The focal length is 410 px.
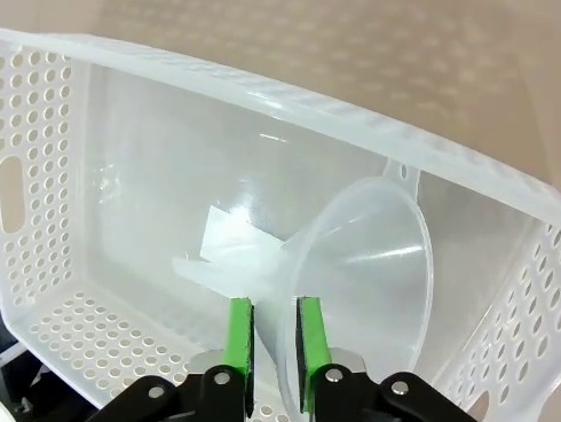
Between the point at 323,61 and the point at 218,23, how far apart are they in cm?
5.7

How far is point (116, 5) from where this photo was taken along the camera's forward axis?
0.679 feet

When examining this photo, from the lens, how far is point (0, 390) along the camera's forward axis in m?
1.277

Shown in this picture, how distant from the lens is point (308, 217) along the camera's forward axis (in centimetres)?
19.9

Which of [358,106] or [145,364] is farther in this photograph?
[145,364]

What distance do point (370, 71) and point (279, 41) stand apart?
0.044 metres

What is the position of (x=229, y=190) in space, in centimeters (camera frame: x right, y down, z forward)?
(-2.7, -1.1, 21.6)

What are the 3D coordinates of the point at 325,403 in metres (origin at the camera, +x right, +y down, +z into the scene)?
(0.011, 0.047, 0.093)

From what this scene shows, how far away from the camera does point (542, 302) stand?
124mm

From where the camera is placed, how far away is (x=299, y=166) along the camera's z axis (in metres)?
0.194

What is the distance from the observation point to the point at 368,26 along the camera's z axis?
159 mm

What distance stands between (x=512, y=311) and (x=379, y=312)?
6.3cm

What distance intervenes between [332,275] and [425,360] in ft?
0.219

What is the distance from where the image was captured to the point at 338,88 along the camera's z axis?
0.174m

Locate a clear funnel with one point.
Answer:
(369,272)

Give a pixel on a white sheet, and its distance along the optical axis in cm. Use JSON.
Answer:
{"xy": [224, 241], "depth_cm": 22.9}

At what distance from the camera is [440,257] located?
0.586ft

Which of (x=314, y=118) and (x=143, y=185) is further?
(x=143, y=185)

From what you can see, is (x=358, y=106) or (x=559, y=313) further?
(x=358, y=106)
